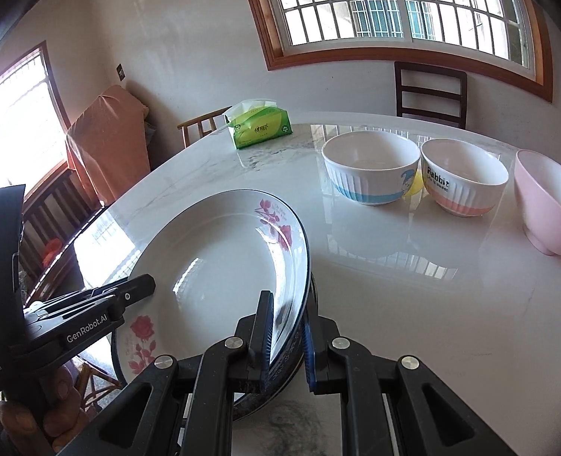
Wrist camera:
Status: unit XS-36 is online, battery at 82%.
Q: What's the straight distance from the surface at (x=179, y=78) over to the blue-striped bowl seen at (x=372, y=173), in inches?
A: 73.2 inches
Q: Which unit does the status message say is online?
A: The unit that is online is XS-36.
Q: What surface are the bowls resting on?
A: A shiny, pale tabletop
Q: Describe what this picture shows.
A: A black gripper is at a large white dish with pink flowers on a glossy table, with several bowls, a green packet, chairs and windows behind it.
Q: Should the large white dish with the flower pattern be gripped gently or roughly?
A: Gently
